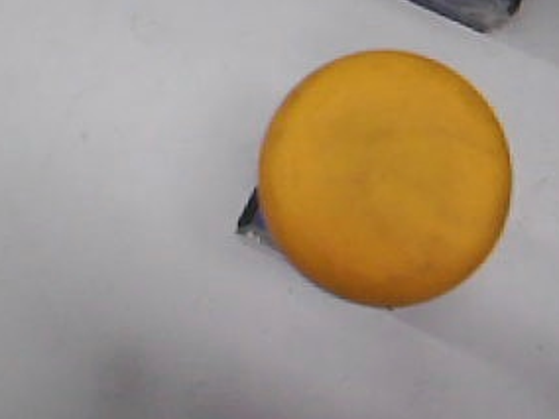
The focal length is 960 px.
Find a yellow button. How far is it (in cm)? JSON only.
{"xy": [384, 152], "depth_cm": 14.1}
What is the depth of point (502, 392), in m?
0.210
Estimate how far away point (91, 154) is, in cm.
21.1
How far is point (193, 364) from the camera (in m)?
0.205
